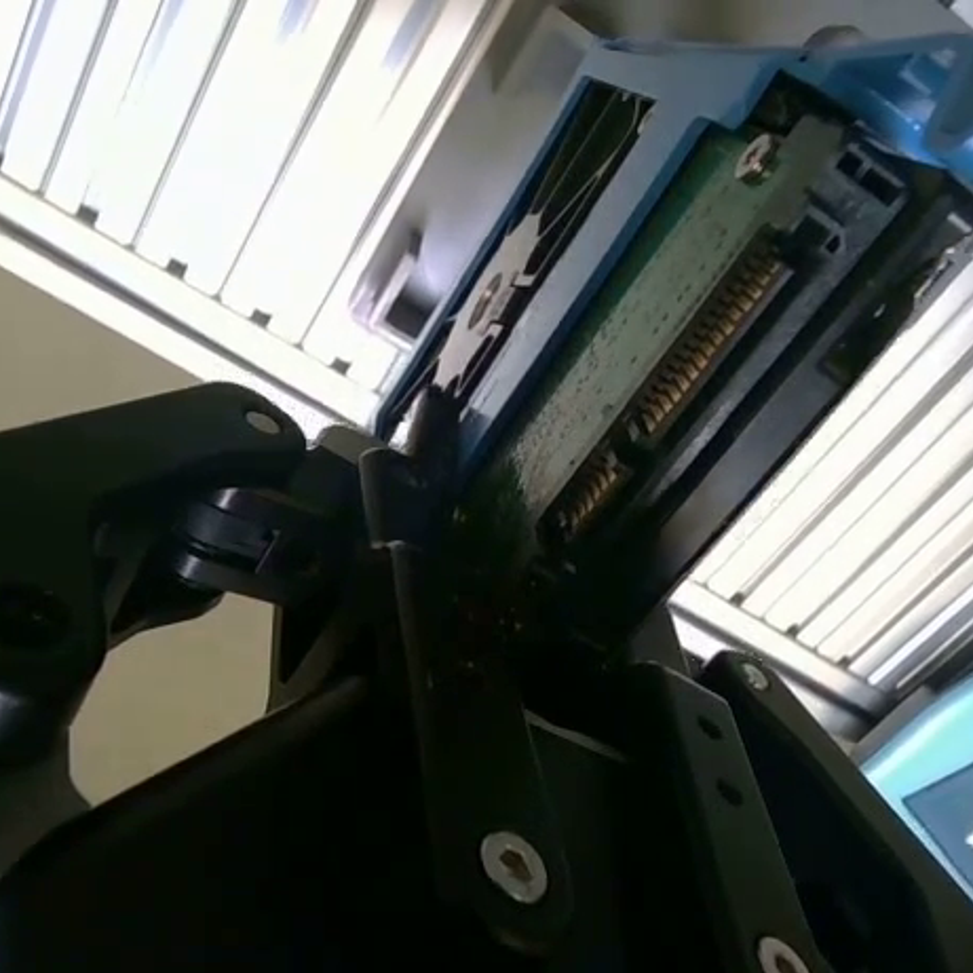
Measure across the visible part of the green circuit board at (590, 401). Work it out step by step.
Actual span ≈ 5.9 cm
Endpoints: (482, 555), (748, 179)
Span in pixels = √((748 − 482)² + (555 − 179)²) = 461 px
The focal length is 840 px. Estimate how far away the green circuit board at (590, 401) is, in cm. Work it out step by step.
Depth = focal length × actual span / span in pixels = 840 × 5.9 / 461 = 10.8 cm
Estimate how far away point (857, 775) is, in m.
0.105
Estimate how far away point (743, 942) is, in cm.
6.9
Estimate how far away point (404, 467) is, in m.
0.128
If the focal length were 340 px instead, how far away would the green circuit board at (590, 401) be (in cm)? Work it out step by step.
Depth = focal length × actual span / span in pixels = 340 × 5.9 / 461 = 4.4 cm
